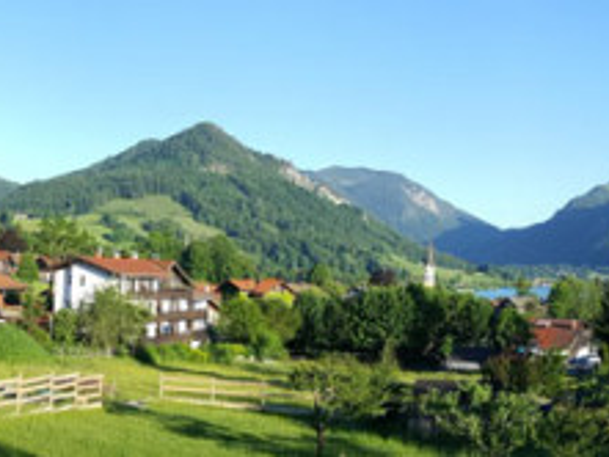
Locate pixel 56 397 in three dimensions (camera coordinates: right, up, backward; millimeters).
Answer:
(-7564, -5350, -30986)

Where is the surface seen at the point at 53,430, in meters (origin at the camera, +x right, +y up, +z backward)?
(-6.62, -5.54, -26.85)

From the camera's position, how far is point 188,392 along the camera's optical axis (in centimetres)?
4026

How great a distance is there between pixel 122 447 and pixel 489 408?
9.47 metres

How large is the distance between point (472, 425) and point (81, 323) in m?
53.3

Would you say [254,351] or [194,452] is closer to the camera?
[194,452]

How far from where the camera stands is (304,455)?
26154 mm

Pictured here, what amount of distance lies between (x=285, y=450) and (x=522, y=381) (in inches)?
454

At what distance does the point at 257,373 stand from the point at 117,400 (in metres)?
32.5

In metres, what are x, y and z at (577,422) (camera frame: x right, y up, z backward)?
(5.79, -4.15, -18.71)

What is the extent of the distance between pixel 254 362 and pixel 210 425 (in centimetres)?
4743

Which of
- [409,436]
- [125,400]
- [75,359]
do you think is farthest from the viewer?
[75,359]

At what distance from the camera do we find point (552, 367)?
115 feet

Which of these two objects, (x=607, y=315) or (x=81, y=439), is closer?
(x=81, y=439)

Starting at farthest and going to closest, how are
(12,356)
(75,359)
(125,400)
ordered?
1. (75,359)
2. (12,356)
3. (125,400)

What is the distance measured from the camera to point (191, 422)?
31801mm

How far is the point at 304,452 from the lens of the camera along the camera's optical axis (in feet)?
87.4

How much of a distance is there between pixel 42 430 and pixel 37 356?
2850cm

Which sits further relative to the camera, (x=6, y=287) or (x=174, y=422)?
(x=6, y=287)

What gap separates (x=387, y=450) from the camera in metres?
28.1

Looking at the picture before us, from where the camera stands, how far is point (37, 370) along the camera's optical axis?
4709 cm

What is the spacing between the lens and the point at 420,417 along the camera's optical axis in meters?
31.5

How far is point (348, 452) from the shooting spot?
2720 centimetres
